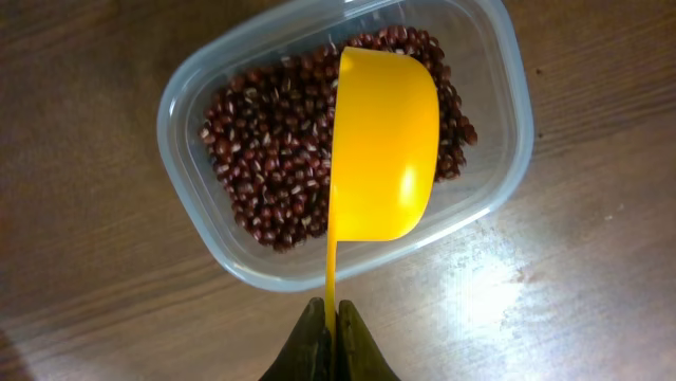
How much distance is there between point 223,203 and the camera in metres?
0.168

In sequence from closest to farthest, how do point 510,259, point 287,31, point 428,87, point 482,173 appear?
point 428,87, point 287,31, point 482,173, point 510,259

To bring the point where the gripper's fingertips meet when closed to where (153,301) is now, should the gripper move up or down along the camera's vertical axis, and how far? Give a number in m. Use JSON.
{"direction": "down", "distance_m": 0.042}

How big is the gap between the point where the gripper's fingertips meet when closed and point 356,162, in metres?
0.043

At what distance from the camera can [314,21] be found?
0.147 m

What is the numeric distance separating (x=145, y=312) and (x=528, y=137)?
258mm

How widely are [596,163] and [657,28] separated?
0.097m

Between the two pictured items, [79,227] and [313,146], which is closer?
[313,146]

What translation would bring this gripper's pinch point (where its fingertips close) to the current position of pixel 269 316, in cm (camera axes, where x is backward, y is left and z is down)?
(-15.3, 4.7, 5.7)

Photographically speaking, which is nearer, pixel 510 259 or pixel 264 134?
pixel 264 134

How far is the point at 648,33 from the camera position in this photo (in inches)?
9.18

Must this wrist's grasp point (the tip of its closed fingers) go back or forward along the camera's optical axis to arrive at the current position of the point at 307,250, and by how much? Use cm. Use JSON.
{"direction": "forward", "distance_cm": 8.7}

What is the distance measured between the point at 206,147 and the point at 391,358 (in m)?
0.214

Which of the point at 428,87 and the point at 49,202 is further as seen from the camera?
the point at 49,202

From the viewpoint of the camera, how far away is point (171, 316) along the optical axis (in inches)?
9.39

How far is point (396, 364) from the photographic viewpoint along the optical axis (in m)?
0.272

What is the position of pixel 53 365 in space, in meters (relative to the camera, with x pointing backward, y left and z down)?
(-0.236, 0.196, 0.122)

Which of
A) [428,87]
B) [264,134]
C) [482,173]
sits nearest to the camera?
[428,87]

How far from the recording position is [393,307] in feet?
0.850

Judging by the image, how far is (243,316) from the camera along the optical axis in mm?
245

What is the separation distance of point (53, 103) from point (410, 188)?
0.710ft

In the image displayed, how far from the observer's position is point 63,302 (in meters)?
0.226

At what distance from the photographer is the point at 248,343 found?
0.251 meters

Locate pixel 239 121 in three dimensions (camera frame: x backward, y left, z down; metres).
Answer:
(-0.166, 0.046, -0.033)

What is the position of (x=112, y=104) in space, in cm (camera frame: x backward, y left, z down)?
(-20.3, 13.3, -5.1)

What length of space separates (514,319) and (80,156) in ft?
1.092

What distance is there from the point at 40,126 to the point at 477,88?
0.267 m
